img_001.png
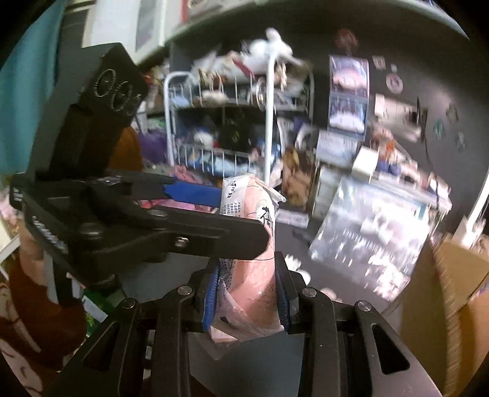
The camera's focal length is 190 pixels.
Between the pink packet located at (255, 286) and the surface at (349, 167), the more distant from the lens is the surface at (349, 167).
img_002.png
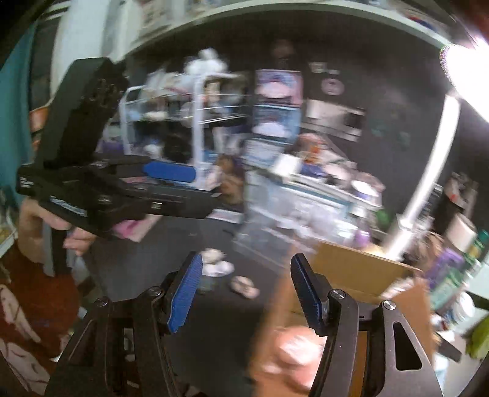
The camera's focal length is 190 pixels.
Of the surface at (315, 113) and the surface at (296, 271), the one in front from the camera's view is the surface at (296, 271).
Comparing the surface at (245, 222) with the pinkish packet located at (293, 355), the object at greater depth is the surface at (245, 222).
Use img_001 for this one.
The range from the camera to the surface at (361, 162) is 11.5 inches.
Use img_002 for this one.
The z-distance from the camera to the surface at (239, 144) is 19.5 inches.
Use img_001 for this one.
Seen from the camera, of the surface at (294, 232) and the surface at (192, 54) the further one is the surface at (192, 54).
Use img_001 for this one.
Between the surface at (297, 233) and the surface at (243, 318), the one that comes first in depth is the surface at (243, 318).
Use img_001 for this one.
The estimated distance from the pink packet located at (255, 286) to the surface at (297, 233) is 12.5 inches.
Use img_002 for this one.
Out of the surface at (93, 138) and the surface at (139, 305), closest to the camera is the surface at (139, 305).
